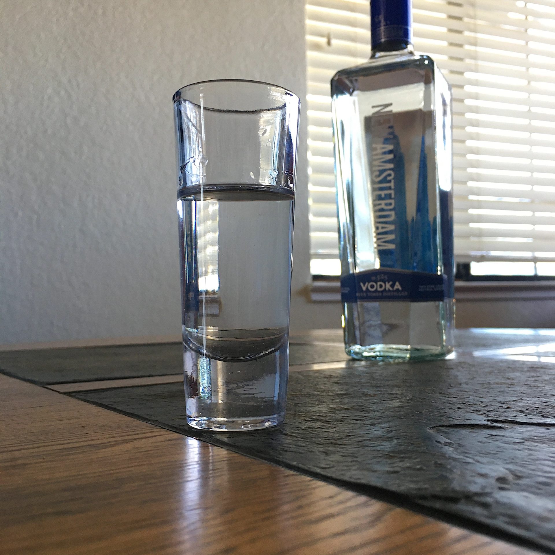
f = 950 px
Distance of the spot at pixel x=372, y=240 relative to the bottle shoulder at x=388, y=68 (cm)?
Approximately 10.5 cm.

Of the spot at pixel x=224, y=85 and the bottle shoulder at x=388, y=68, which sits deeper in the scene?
The bottle shoulder at x=388, y=68.

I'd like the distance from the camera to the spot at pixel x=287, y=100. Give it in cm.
Approximately 35.7 cm.

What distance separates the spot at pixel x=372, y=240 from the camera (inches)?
Approximately 21.9 in.

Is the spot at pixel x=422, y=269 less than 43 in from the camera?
Yes.

